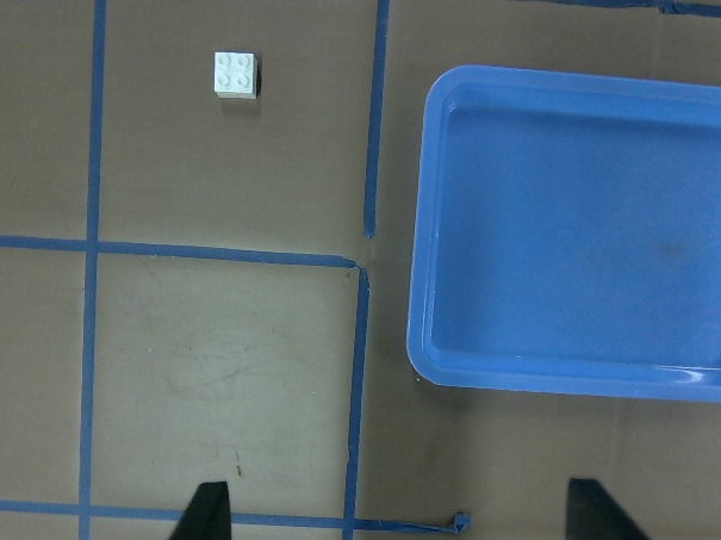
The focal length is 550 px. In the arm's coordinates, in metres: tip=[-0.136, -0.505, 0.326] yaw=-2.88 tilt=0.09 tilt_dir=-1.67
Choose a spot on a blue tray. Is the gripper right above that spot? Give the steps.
Blue tray: pixel (576, 213)
Going straight down, the gripper lands at: (364, 341)
Gap right in the image ≈ 0.190 m
Gap up in the image ≈ 0.109 m
Image right, in the arm's axes = (cos(yaw), sin(yaw)) = (cos(-2.88), sin(-2.88)) = (-0.966, -0.259)
Image up, in the arm's axes = (-sin(yaw), cos(yaw)) = (0.259, -0.966)
Move = gap right × image right + gap up × image up = 0.190 × (-0.966, -0.259) + 0.109 × (0.259, -0.966) = (-0.155, -0.155) m
Goal = tip + move = (-0.136, -0.505) + (-0.155, -0.155) = (-0.291, -0.660) m
Length of the move = √((-0.155)² + (-0.155)²) = 0.219 m
Lined up (within 0.02 m)? 0.219 ≥ 0.02, so no
